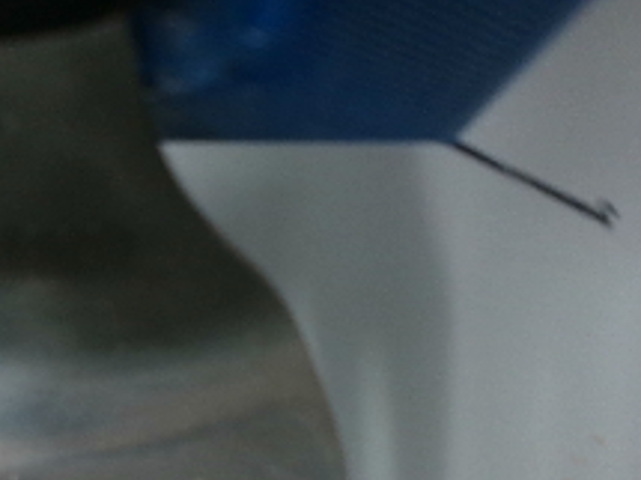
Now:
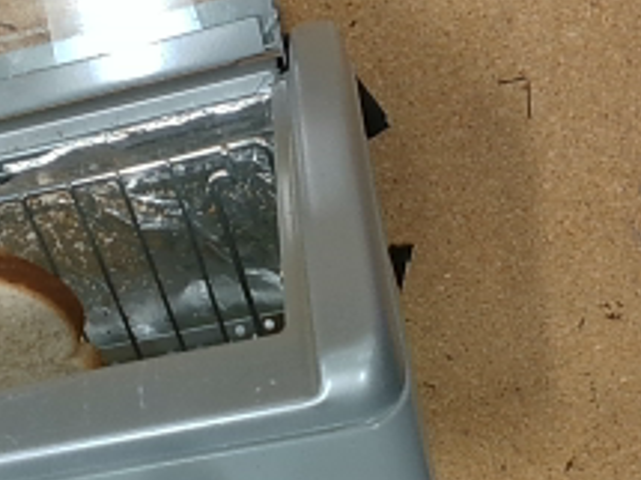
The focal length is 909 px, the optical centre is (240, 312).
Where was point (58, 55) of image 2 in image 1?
out of view
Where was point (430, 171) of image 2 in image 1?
out of view
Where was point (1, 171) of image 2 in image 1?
out of view
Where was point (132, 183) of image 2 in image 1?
out of view
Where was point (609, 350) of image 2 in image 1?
out of view
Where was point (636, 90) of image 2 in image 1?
out of view
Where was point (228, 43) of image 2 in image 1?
out of view
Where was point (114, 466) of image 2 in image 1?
out of view
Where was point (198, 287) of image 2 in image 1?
out of view
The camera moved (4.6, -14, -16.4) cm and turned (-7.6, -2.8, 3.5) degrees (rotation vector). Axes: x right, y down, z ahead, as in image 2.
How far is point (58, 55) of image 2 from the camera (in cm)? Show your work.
Match in image 1: out of view, so can't triangulate
Estimated depth ≈ 36.0 cm
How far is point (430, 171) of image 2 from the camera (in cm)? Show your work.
Match in image 1: out of view, so can't triangulate
Estimated depth ≈ 45.2 cm
